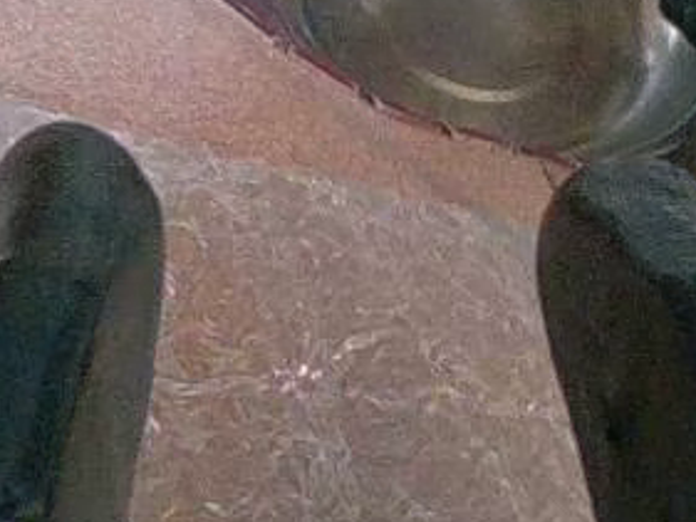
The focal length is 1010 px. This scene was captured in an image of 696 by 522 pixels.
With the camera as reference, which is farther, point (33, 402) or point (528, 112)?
point (528, 112)

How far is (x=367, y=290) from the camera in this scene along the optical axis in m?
0.177

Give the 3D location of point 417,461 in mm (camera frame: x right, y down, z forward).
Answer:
(10, 30, 154)

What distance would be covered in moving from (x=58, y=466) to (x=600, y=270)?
5.3 centimetres

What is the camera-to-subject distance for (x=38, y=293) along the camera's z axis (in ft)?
0.238

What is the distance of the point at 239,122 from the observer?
0.637ft

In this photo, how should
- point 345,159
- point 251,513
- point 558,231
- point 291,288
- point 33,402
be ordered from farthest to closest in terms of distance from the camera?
1. point 345,159
2. point 291,288
3. point 251,513
4. point 558,231
5. point 33,402

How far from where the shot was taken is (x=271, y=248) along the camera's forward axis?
0.562ft

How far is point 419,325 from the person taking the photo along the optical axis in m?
0.177

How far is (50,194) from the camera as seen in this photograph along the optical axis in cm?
9.0

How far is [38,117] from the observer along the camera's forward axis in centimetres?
16.5

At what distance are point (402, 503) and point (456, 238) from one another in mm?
71

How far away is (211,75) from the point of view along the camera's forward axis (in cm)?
20.0

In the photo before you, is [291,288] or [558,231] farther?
[291,288]

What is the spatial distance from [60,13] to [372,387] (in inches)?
3.74

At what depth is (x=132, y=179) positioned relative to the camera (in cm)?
9.6

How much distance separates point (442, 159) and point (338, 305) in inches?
2.63

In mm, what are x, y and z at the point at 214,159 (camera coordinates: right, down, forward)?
(-25, -19, 182)

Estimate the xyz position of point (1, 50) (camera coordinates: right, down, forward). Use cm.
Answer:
(-6.2, -3.7, 17.2)

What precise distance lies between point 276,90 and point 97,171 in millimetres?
119

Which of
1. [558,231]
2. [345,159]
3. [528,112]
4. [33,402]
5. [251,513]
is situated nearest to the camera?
[33,402]

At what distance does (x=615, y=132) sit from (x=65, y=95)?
0.733 ft

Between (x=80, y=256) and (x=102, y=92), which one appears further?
(x=102, y=92)
